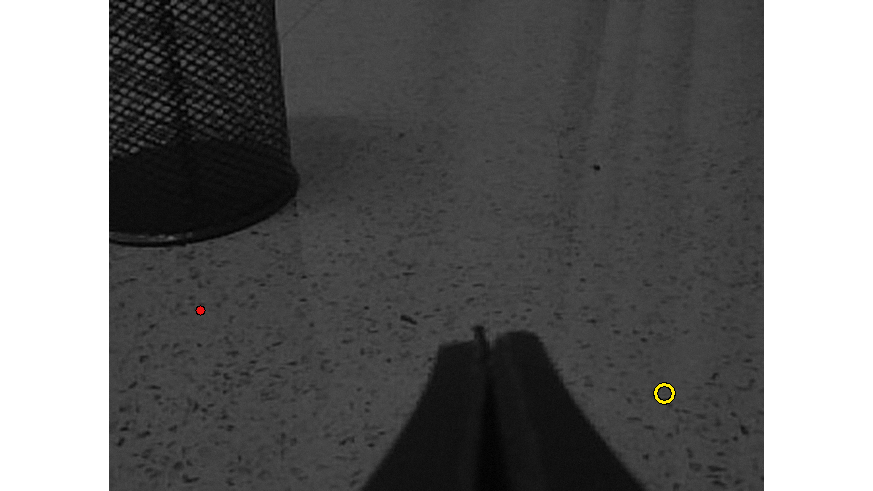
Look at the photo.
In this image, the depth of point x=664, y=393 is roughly 9.8 in.
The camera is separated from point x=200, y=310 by 11.6 in.
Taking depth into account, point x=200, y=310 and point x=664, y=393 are 5.5 in apart.
